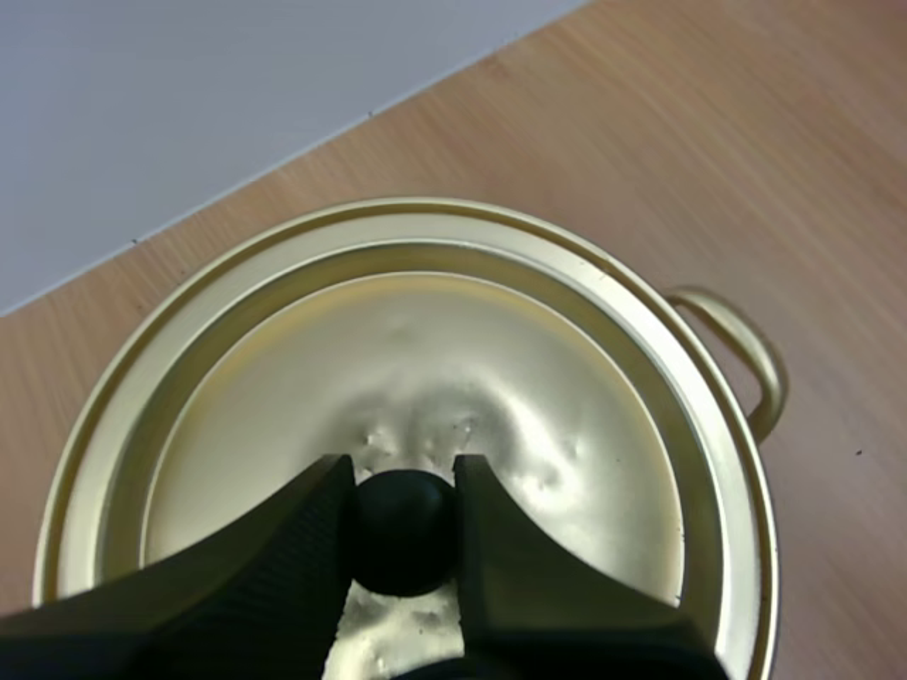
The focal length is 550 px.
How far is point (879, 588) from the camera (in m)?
0.209
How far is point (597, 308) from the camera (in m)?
0.152
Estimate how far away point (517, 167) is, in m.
0.282
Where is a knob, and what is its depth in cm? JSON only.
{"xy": [404, 533], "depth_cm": 11.0}
